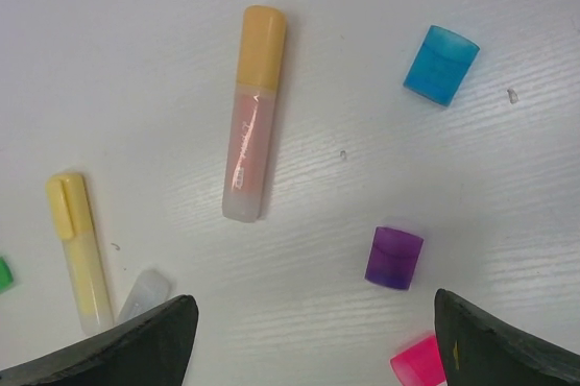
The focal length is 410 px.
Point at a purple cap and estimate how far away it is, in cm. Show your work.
Pixel: (394, 250)
Endpoints: (385, 286), (400, 231)
Size in the image = sqrt((400 - 385)^2 + (286 - 231)^2) = 57 px
Real size ≈ 3.1 cm
Depth = focal length * real size / size in the image = 410 * 3.1 / 57 = 22.3 cm
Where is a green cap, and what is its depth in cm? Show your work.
Pixel: (3, 278)
Endpoints: (3, 259), (3, 289)
Size in the image = 289 - 259 = 30 px
Real size ≈ 2.4 cm
Depth = focal length * real size / size in the image = 410 * 2.4 / 30 = 32.8 cm
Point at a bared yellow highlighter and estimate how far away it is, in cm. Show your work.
Pixel: (66, 188)
Endpoints: (66, 256), (97, 249)
Size in the image = sqrt((97 - 66)^2 + (256 - 249)^2) = 32 px
Real size ≈ 2.2 cm
Depth = focal length * real size / size in the image = 410 * 2.2 / 32 = 28.2 cm
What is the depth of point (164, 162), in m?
0.265
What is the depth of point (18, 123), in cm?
29.0
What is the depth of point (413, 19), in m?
0.209
